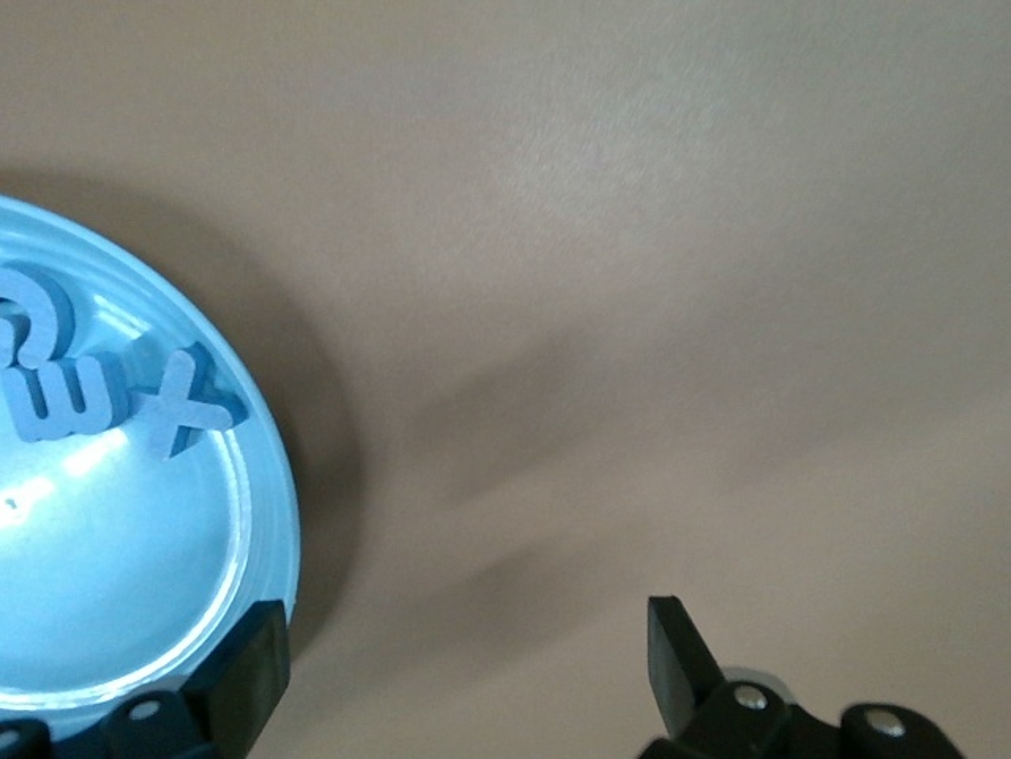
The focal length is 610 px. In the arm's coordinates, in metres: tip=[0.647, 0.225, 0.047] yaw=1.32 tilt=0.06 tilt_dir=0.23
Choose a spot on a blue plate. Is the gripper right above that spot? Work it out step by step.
Blue plate: at (149, 513)
Going straight down, the gripper lands at: (472, 527)
Error right in the picture ≈ -0.109 m
Error up in the picture ≈ 0.010 m
Picture right, in the arm's axes = (cos(yaw), sin(yaw)) = (cos(1.32), sin(1.32)) = (0.248, 0.969)
Picture up, in the arm's axes = (-sin(yaw), cos(yaw)) = (-0.969, 0.248)
Move = error right · picture right + error up · picture up = -0.109 · (0.248, 0.969) + 0.010 · (-0.969, 0.248) = (-0.037, -0.103) m
New position = tip + move = (0.647, 0.225) + (-0.037, -0.103) = (0.610, 0.122) m
Length of the move = √((-0.037)² + (-0.103)²) = 0.109 m
Lined up (within 0.02 m)? 0.109 ≥ 0.02, so no
